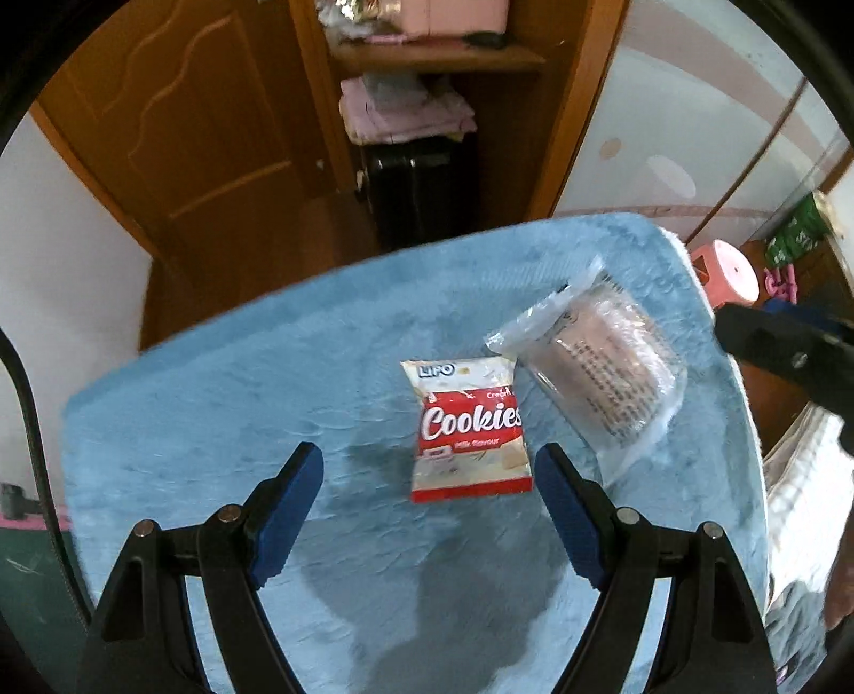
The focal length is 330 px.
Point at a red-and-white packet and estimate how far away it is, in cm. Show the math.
Pixel: (473, 451)
Edge pixels: (462, 359), (472, 496)
Size in the image = sqrt((472 - 462)**2 + (496 - 359)**2) = 137 px
Actual size ~ 8.0 cm
Depth = focal length * actual size / size in the image = 330 * 8.0 / 137 = 19.3 cm
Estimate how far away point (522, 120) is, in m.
0.45
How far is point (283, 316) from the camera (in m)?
0.21
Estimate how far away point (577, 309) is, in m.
0.17
